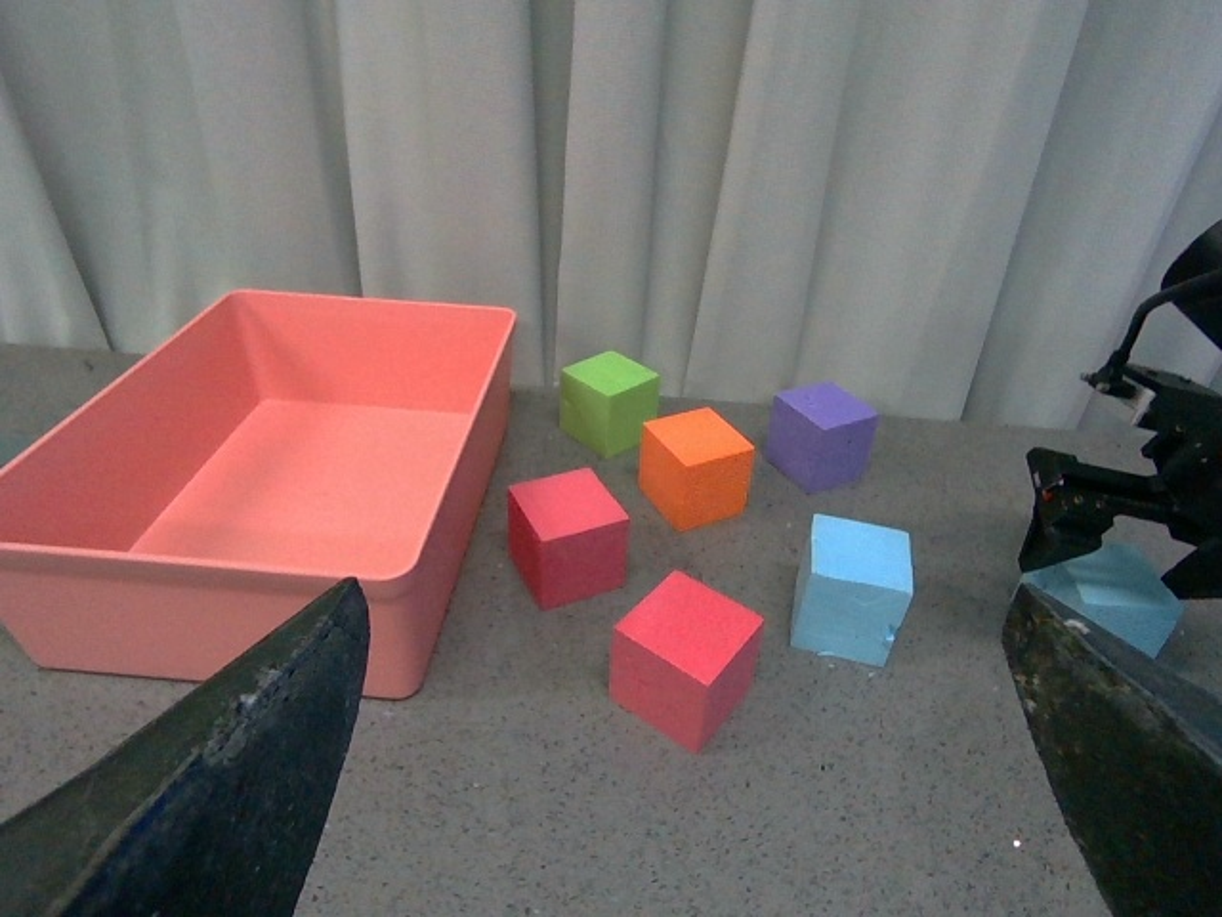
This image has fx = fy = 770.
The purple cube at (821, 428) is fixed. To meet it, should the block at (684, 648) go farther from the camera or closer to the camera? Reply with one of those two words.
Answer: Farther
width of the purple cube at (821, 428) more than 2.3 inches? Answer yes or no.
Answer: Yes
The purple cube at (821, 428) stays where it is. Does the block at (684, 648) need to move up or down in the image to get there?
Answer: Up
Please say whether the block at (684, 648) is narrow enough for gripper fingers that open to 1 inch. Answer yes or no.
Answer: No
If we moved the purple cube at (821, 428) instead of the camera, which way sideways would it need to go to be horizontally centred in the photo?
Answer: Left
